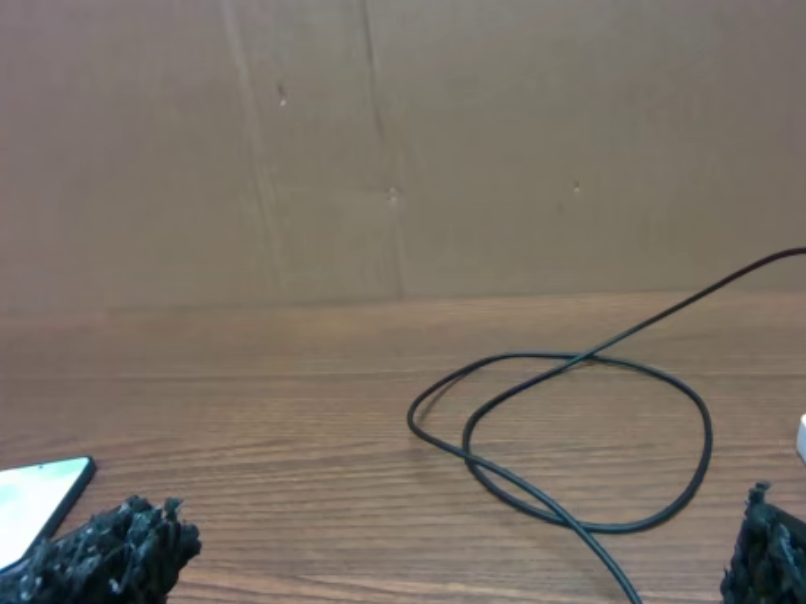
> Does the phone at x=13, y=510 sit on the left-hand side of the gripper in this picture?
yes
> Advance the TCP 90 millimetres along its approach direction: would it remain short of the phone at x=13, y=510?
yes
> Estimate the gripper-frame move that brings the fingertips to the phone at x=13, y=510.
296 millimetres to the left / 201 millimetres down / 218 millimetres forward
